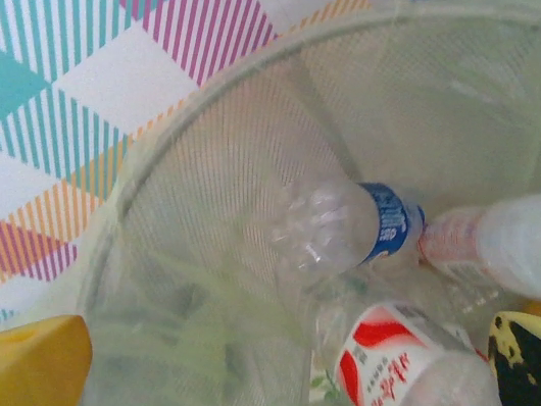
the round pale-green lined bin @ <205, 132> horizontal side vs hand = left
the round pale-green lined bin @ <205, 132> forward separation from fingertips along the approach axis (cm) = 13.4
